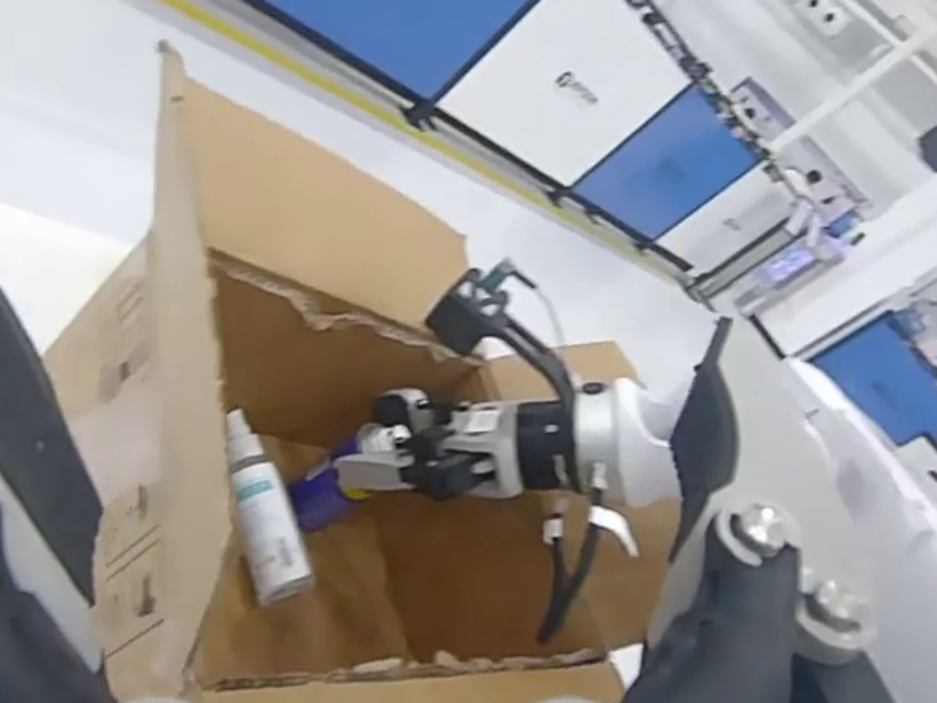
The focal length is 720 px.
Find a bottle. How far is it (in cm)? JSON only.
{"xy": [276, 552], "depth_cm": 47.6}
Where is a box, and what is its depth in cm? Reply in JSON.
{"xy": [282, 281], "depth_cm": 45.2}
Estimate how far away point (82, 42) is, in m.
1.924
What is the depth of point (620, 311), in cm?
425.7
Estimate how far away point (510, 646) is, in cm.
49.4
